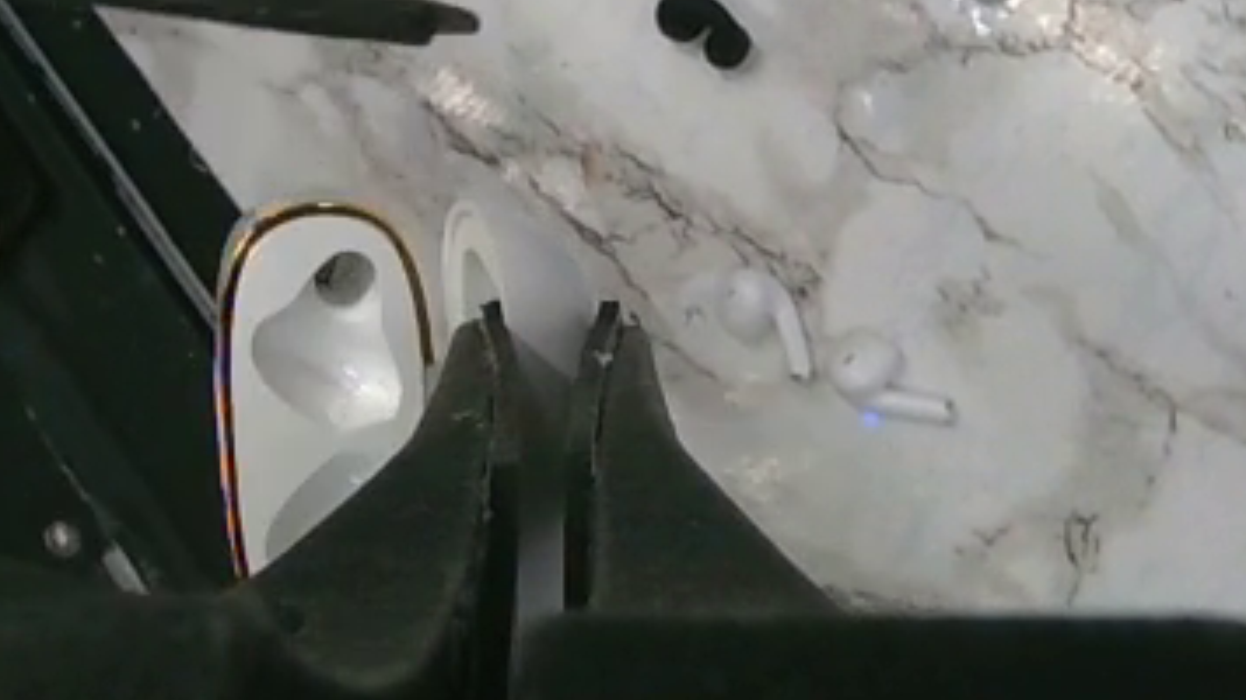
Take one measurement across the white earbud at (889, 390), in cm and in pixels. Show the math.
Real size: about 2.7 cm
Opposite edges: (840, 342), (920, 421)
Size in pixels = sqrt((920 - 840)^2 + (421 - 342)^2) = 112 px
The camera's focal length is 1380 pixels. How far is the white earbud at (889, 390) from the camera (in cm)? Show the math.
Depth = focal length * real size / size in pixels = 1380 * 2.7 / 112 = 33.3 cm
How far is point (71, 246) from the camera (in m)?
0.434
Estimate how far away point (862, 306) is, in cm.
34.6
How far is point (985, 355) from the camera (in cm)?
33.4
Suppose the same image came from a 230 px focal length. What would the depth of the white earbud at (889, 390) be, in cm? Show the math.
Depth = focal length * real size / size in pixels = 230 * 2.7 / 112 = 5.5 cm
